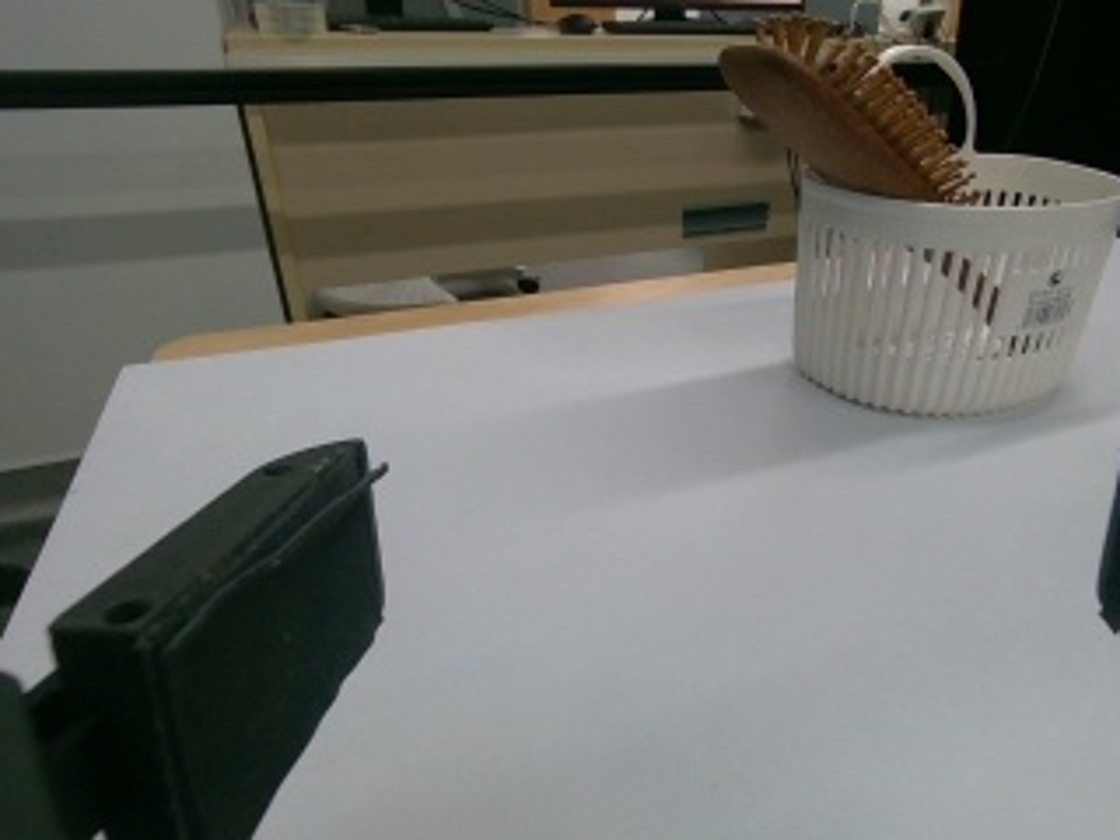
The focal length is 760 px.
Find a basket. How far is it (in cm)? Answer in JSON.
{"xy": [943, 288], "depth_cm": 32.7}
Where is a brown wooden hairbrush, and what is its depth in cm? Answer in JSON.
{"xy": [810, 78], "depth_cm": 28.1}
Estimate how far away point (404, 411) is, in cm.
35.9
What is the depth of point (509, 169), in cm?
143.7
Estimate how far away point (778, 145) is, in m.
1.62
